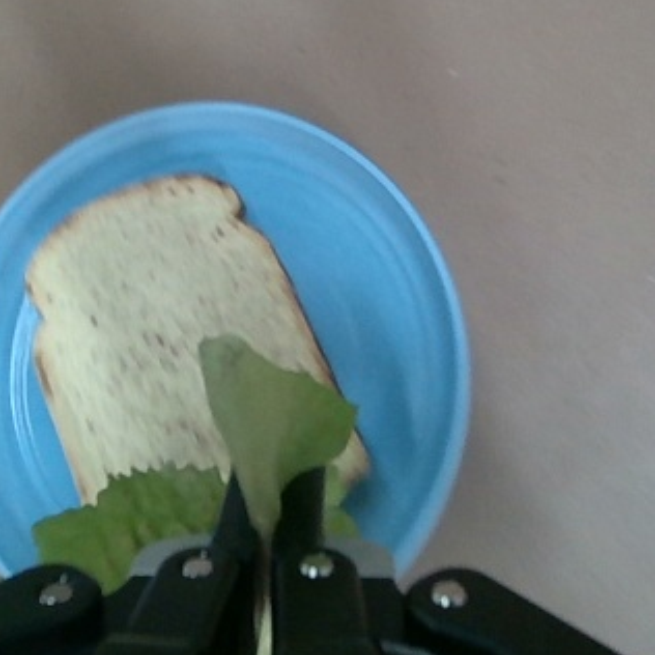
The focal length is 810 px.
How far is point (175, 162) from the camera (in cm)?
30.6
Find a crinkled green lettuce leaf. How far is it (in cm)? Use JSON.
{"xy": [278, 413], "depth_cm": 15.7}
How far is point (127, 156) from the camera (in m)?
0.31
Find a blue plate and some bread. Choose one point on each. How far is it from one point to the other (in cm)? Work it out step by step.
Blue plate: at (392, 258), depth ~ 28.6 cm
Bread: at (154, 320), depth ~ 28.4 cm
Gap across the image ~ 8.7 cm
Depth gap = 28.6 - 28.4 = 0.2 cm
Total distance = sqrt(gap across the image**2 + depth gap**2) = sqrt(8.7**2 + 0.2**2) = 8.7 cm
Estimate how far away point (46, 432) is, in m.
0.30
